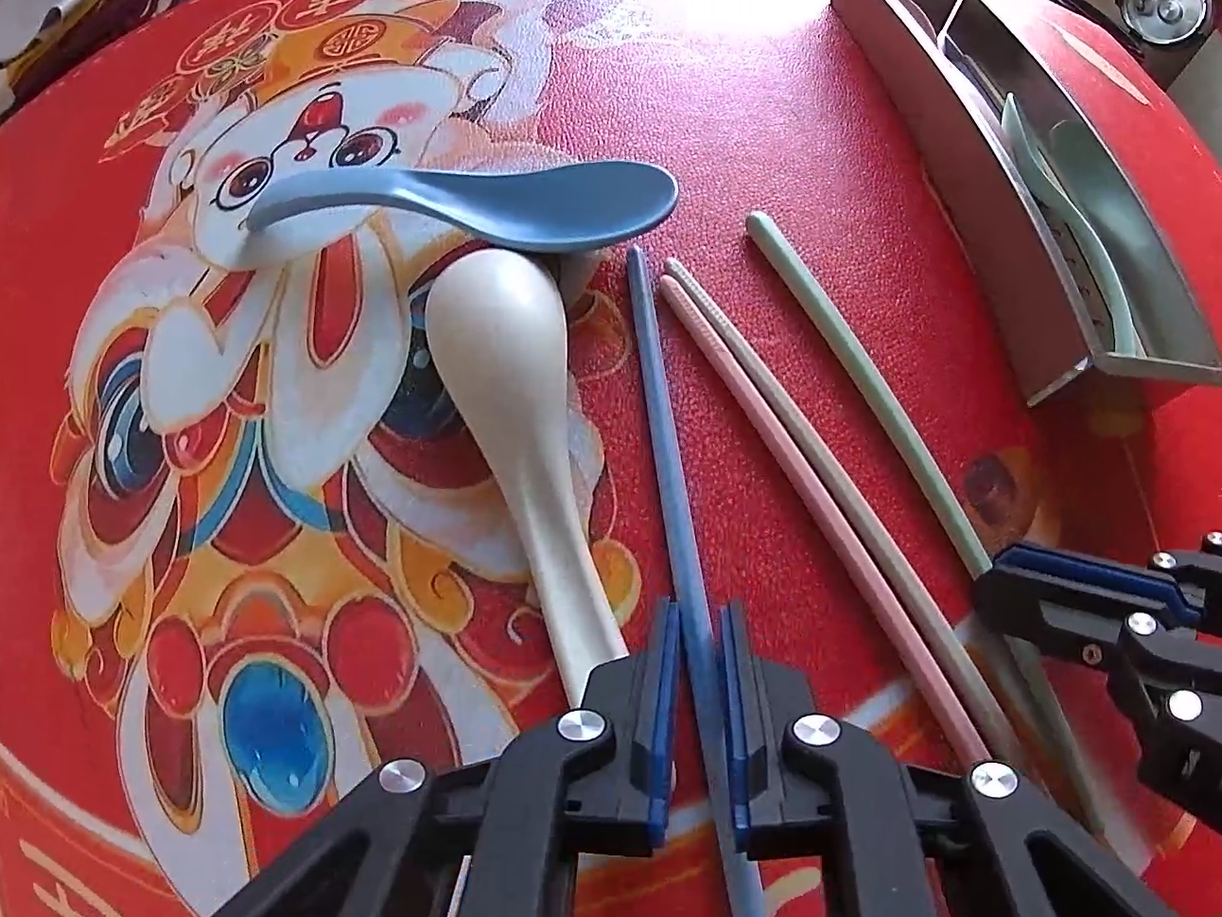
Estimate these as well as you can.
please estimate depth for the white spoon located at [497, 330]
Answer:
Roughly 13 centimeters from the viewpoint.
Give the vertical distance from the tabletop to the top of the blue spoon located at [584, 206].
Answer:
Its top is 2 centimeters up.
